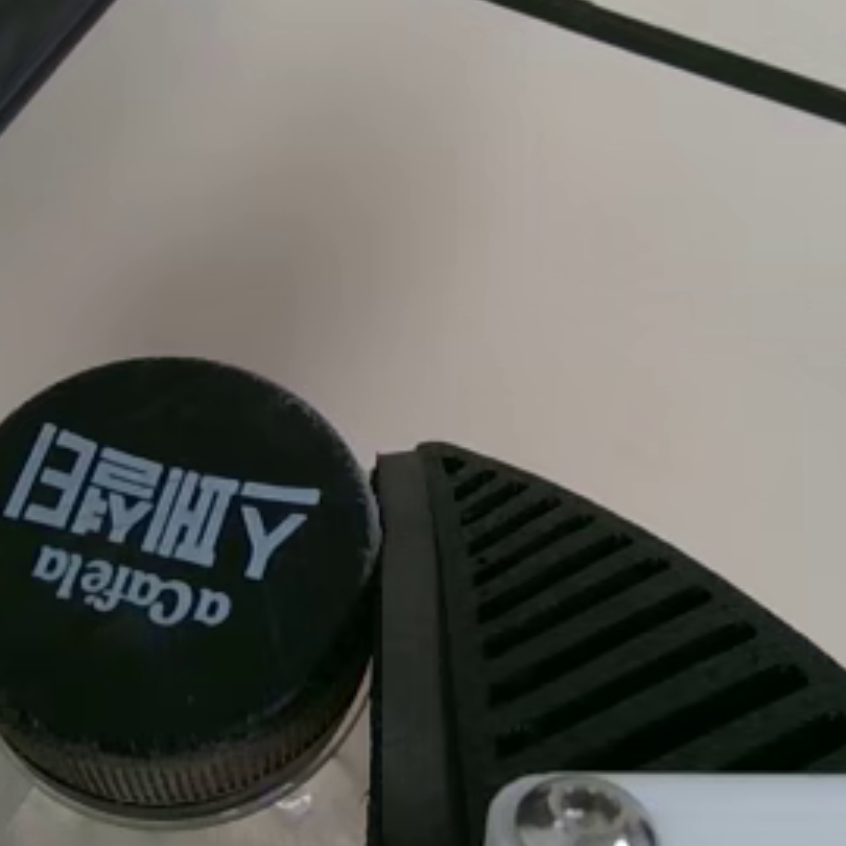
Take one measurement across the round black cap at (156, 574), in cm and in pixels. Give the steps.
Actual span ≈ 4.2 cm
Edge pixels: (136, 811), (175, 361)
Span in the image = √((175 − 136)² + (811 − 361)²) = 452 px
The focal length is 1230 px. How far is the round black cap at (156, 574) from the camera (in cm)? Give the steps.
Distance from the camera = focal length × actual span ÷ span in the image = 1230 × 4.2 ÷ 452 = 11.4 cm
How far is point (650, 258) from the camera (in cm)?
38.8
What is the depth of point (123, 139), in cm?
41.6
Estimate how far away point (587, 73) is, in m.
0.432
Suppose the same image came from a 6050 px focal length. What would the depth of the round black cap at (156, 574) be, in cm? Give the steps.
Distance from the camera = focal length × actual span ÷ span in the image = 6050 × 4.2 ÷ 452 = 56.2 cm
